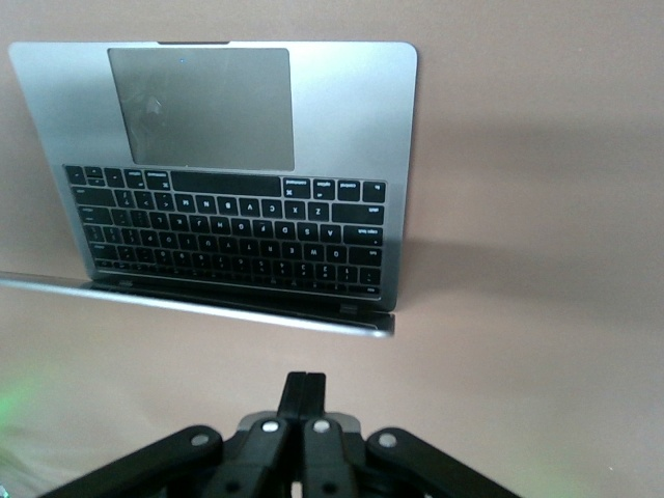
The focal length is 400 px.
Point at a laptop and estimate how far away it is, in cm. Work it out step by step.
Pixel: (231, 175)
Edge pixels: (195, 302), (214, 42)
Apparent size = √((214 − 195)² + (302 − 42)²) = 261 px
Physical size ≈ 21.8 cm
Distance = focal length × physical size / apparent size = 400 × 21.8 / 261 = 33.4 cm
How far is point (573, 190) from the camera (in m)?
0.283
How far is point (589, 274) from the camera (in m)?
0.310
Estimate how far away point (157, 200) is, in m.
0.338
